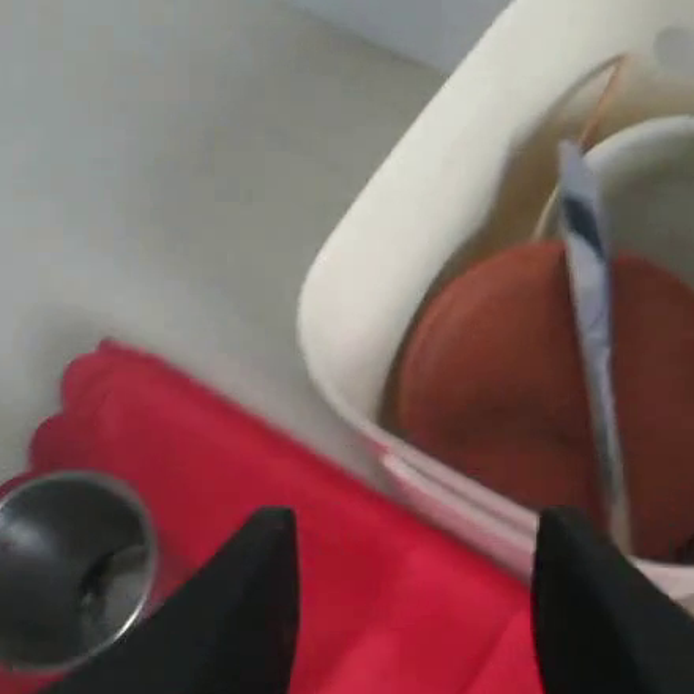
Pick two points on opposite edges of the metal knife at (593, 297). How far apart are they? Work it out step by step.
Actual size ≈ 17.0 cm
Opposite edges: (568, 140), (630, 528)
Size in pixels = sqrt((630 - 568)^2 + (528 - 140)^2) = 393 px
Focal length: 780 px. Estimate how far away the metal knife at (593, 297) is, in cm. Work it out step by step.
Depth = focal length * actual size / size in pixels = 780 * 17.0 / 393 = 33.7 cm
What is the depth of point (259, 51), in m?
0.533
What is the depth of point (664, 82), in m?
0.369
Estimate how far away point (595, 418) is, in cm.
33.2
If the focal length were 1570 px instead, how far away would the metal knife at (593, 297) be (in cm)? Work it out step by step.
Depth = focal length * actual size / size in pixels = 1570 * 17.0 / 393 = 67.9 cm
